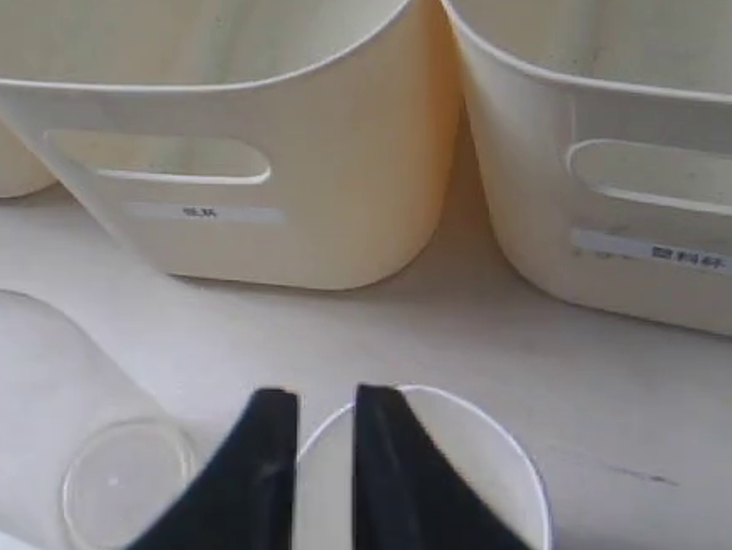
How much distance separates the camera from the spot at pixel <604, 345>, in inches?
Estimated at 12.7 inches.
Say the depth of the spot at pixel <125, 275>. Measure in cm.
38.1 centimeters.
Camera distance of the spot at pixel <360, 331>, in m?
The spot at pixel <360, 331> sits about 0.344 meters away.
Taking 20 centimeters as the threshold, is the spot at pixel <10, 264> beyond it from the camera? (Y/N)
Y
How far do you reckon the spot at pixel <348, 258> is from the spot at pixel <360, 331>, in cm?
About 3.7 centimeters.
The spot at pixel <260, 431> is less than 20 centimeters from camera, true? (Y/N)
Y
